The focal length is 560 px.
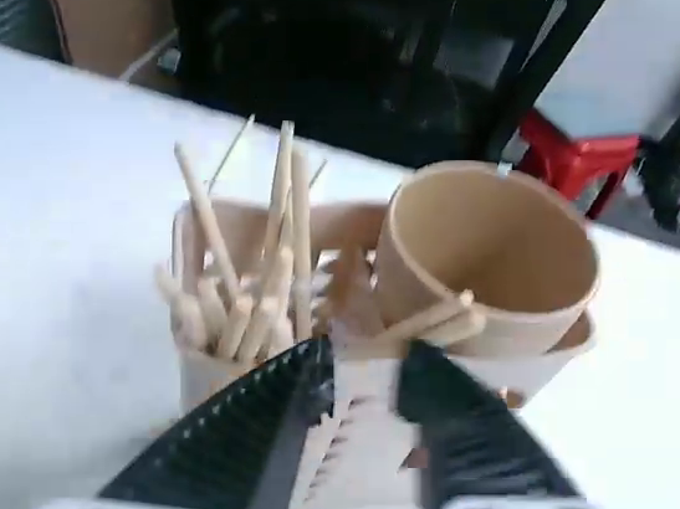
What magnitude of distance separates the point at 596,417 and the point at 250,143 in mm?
345

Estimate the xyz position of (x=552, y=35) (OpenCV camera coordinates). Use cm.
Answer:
(22.2, -23.0, 58.3)

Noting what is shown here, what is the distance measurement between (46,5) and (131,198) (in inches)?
41.83

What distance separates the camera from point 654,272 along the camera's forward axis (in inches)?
19.71

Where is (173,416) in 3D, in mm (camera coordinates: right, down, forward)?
(-90, 88, 307)

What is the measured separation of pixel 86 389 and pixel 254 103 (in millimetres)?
507

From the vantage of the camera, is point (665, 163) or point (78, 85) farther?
point (665, 163)

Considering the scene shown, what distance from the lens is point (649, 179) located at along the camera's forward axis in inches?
84.84

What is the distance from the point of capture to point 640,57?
210.9cm

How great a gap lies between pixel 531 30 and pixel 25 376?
0.539m

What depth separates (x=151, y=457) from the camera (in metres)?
0.091

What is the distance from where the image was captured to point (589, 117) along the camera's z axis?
1403 mm

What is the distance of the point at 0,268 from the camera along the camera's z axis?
34.8cm

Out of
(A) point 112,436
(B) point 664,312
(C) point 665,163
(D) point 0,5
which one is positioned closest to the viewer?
(A) point 112,436

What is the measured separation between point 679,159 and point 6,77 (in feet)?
7.737

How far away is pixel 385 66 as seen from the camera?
67.4cm

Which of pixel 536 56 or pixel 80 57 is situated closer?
pixel 536 56

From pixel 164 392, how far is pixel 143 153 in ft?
0.704

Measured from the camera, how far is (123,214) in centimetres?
40.2

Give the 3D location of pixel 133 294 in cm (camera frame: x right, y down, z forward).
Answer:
(-12.9, 2.5, 35.7)

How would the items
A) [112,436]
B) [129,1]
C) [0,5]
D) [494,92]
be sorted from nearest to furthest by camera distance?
[112,436]
[494,92]
[0,5]
[129,1]

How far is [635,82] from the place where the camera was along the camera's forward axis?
7.130 feet

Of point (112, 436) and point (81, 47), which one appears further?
point (81, 47)
